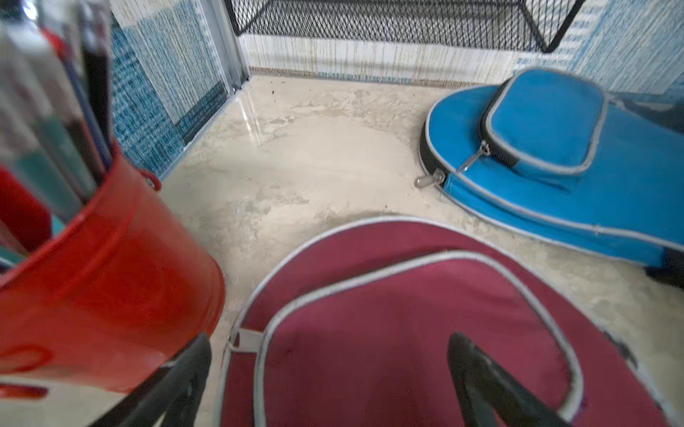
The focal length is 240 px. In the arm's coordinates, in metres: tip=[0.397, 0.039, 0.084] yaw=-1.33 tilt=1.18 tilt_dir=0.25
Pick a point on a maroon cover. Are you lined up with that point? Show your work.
Maroon cover: pixel (355, 352)
Spot straight below the gripper: (333, 363)
Gap right in the image ~ 0.011 m
Gap up in the image ~ 0.004 m
Image right, in the arm's axes = (cos(yaw), sin(yaw)) = (cos(-1.33), sin(-1.33)) = (0.238, -0.971)
Image up, in the arm's axes = (-sin(yaw), cos(yaw)) = (0.971, 0.238)
Move = gap right * image right + gap up * image up = 0.011 * (0.238, -0.971) + 0.004 * (0.971, 0.238) = (0.007, -0.010) m
Target = tip + move = (0.397, 0.039) + (0.007, -0.010) = (0.404, 0.029) m
Distance to move = sqrt(0.007**2 + (-0.010)**2) = 0.012 m
Lined up (within 0.02 m)? 0.012 < 0.02, so yes
